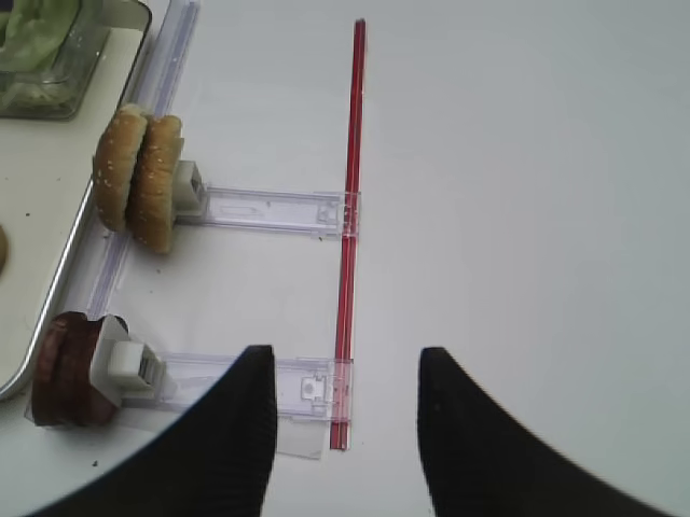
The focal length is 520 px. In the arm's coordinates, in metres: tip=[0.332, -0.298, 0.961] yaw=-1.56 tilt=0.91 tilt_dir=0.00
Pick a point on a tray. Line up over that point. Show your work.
Tray: at (46, 155)
Going straight down, the gripper lands at: (335, 490)
Offset right in the image ≈ -0.226 m
Offset up in the image ≈ 0.233 m
Image right, in the arm's axes = (cos(yaw), sin(yaw)) = (cos(-1.56), sin(-1.56)) = (0.011, -1.000)
Image up, in the arm's axes = (-sin(yaw), cos(yaw)) = (1.000, 0.011)
Move = offset right × image right + offset up × image up = -0.226 × (0.011, -1.000) + 0.233 × (1.000, 0.011) = (0.231, 0.229) m
Goal = tip + move = (0.332, -0.298) + (0.231, 0.229) = (0.563, -0.069) m
Distance to move = √(0.231² + 0.229²) = 0.325 m
Lined up before the move (within 0.02 m)? 0.325 ≥ 0.02, so no
